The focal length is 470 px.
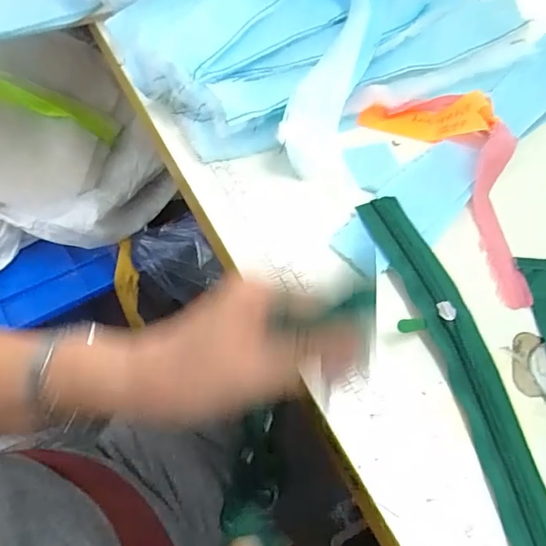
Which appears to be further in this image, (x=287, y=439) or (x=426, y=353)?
(x=287, y=439)

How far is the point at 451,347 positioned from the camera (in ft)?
0.939

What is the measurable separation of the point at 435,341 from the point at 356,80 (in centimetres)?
22.7

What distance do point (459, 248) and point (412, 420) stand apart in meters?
0.127

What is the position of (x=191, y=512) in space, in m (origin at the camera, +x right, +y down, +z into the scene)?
(-0.068, 0.201, 0.393)

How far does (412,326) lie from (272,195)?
14.2 centimetres

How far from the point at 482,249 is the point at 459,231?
0.062 ft

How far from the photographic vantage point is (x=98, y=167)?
1.951 feet

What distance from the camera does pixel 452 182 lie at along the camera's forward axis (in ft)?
1.138

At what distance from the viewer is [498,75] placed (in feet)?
1.341

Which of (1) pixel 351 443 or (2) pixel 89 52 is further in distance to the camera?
(2) pixel 89 52

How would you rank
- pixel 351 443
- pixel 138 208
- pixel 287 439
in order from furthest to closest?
pixel 138 208 > pixel 287 439 > pixel 351 443

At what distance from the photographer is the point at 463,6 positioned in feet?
1.405

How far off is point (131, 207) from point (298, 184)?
32.3cm

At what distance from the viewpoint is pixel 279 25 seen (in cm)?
40.3

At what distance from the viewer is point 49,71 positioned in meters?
0.628

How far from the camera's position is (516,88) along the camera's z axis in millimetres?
401

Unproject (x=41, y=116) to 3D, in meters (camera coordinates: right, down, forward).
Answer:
(-0.287, -0.194, 0.581)

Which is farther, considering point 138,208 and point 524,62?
point 138,208

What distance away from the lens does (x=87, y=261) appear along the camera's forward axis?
24.85 inches

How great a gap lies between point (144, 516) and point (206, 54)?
0.339 metres

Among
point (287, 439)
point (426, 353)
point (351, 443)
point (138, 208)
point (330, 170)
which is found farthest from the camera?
point (138, 208)

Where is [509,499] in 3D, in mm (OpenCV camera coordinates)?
(125, 119, 248)
